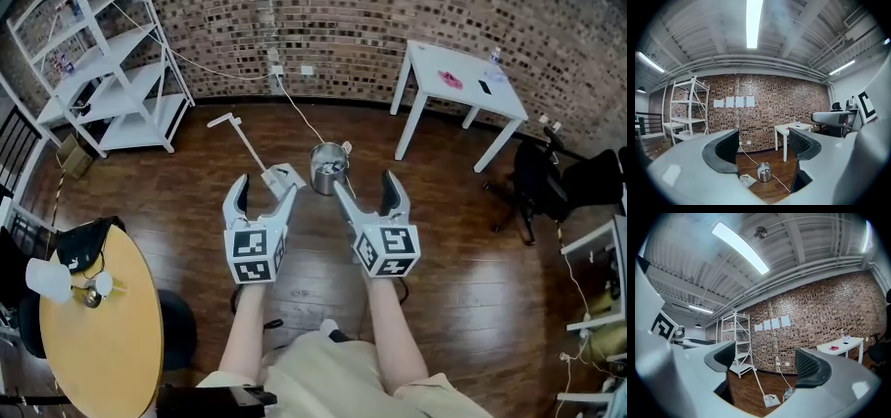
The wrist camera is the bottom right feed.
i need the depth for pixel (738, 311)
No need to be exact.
275 centimeters
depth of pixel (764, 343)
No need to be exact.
169 centimeters
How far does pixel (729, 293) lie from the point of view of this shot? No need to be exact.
239 centimeters
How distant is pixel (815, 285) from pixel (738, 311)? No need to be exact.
310 centimeters
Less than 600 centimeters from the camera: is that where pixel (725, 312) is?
yes
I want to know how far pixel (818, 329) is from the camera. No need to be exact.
107 centimeters
